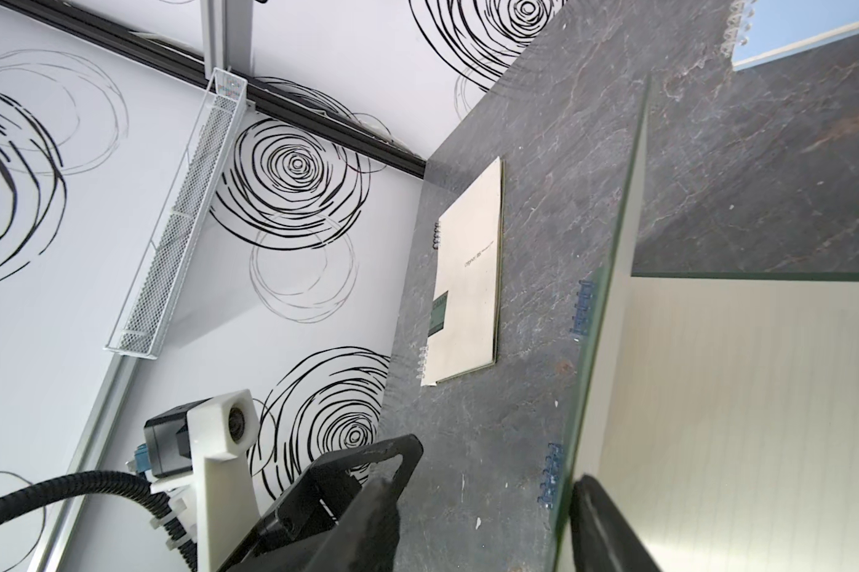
How much left-right adjustment before the fingers are lined up with the cream notebook at pixel [463, 322] in mm? -> left by 27
Does the TCP fall short of the cream notebook at pixel [463, 322] after 900 mm along its heading? -> No.
